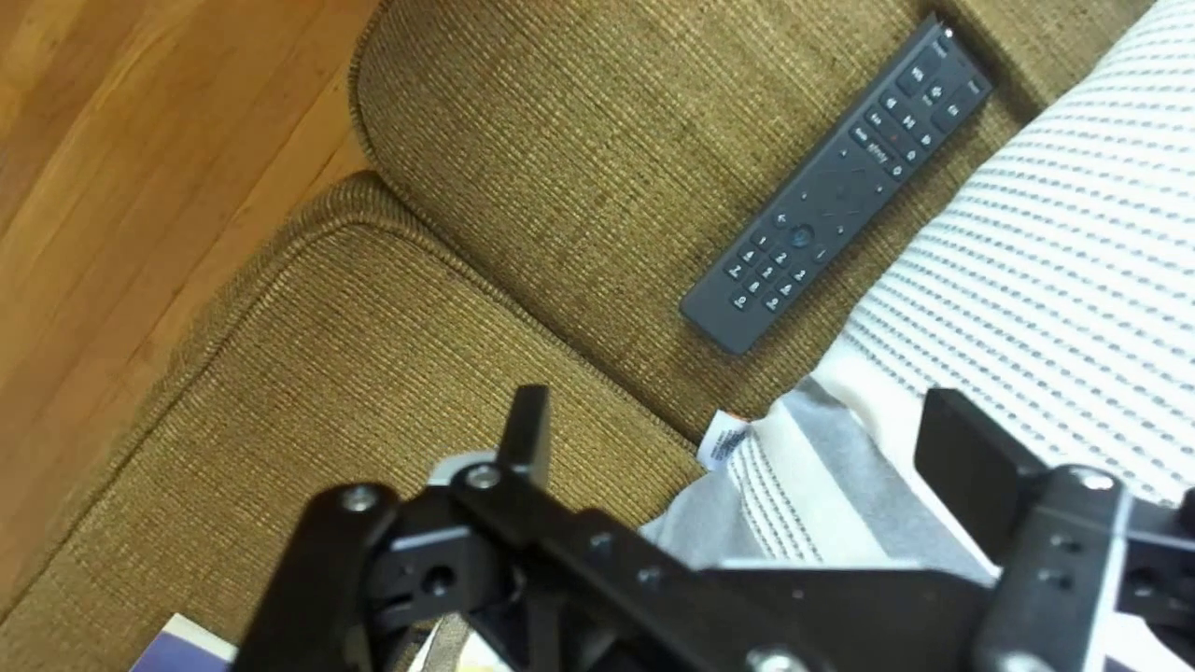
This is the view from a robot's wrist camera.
[request] Could you tell me whether the remote seen at (840, 182) would fit into a gap 0.02 m wide? Reply YES or NO.
[reply] NO.
[request] So how far away from us is the gray pillow seen at (1074, 252) in this picture in m? Just the number.
[reply] 0.251
[request] Okay, and how long is the remote seen at (840, 182) in m? Just the number.
[reply] 0.176
